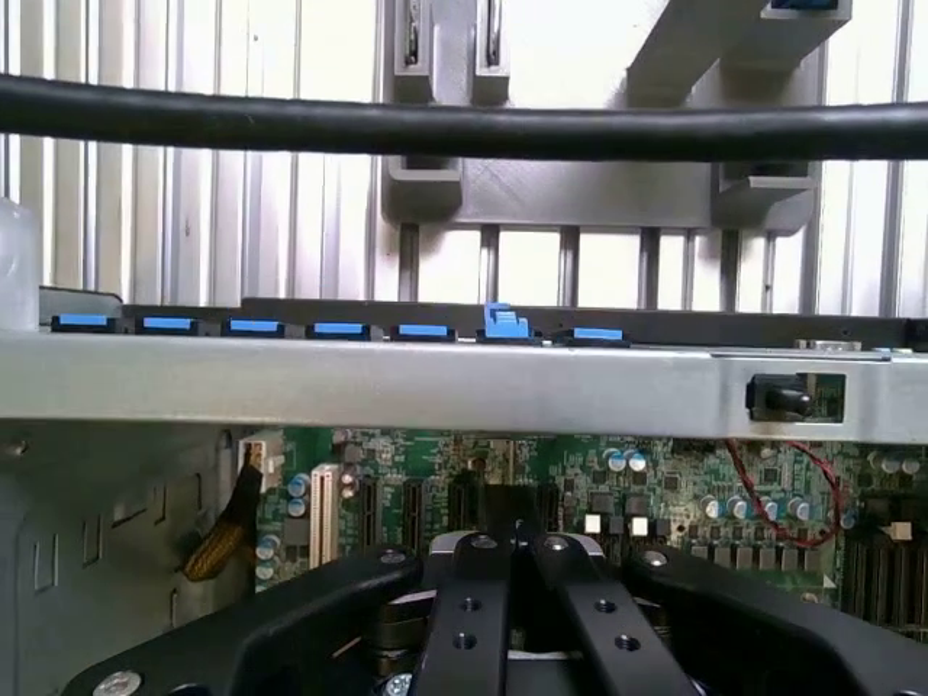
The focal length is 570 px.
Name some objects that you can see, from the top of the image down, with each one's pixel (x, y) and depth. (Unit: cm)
gray plastic bracket: [689, 36]; 22.4 cm
gray plastic bracket: [779, 41]; 24.8 cm
gray plastic bracket: [411, 47]; 24.9 cm
gray plastic bracket: [490, 63]; 25.1 cm
gray plastic bracket: [431, 187]; 24.8 cm
gray plastic bracket: [773, 203]; 26.7 cm
blue plastic clip: [67, 319]; 13.5 cm
blue plastic clip: [500, 322]; 14.5 cm
blue plastic clip: [151, 324]; 13.5 cm
blue plastic clip: [235, 325]; 13.5 cm
blue plastic clip: [325, 328]; 13.6 cm
blue plastic clip: [415, 331]; 13.4 cm
blue plastic clip: [582, 334]; 13.4 cm
green circuit board: [685, 493]; 26.4 cm

